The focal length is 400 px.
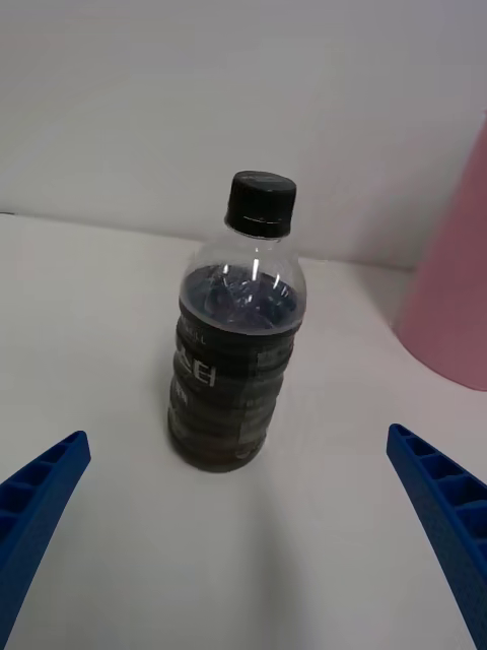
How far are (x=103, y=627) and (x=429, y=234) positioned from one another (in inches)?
22.33

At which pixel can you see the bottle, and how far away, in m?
(236, 344), 0.199 m

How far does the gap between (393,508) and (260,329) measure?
158mm

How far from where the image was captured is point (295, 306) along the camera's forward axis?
0.690ft

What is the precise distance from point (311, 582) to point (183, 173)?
45.5cm

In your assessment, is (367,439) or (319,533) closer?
(319,533)

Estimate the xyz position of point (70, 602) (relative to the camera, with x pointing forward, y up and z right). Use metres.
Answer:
(0.188, -0.131, -0.082)

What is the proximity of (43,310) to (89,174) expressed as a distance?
21.7 cm

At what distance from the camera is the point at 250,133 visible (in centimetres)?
47.8

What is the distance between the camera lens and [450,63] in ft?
1.455

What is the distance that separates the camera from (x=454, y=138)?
1.600ft

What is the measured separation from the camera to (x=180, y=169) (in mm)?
500

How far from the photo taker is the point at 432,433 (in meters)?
0.324

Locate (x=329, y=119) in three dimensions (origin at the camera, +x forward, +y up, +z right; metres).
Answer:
(0.472, 0.247, 0.104)

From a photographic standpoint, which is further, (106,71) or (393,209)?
(393,209)

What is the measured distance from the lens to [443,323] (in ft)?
1.253

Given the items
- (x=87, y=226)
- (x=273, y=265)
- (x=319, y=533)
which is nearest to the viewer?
(x=273, y=265)

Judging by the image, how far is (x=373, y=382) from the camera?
371 mm
